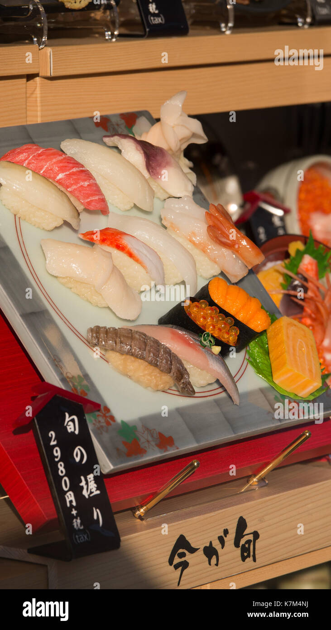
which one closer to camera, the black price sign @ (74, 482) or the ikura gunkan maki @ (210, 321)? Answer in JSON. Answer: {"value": "black price sign"}
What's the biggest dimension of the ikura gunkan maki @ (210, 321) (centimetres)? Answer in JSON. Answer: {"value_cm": 5.8}
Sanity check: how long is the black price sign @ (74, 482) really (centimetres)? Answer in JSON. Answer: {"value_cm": 9.2}
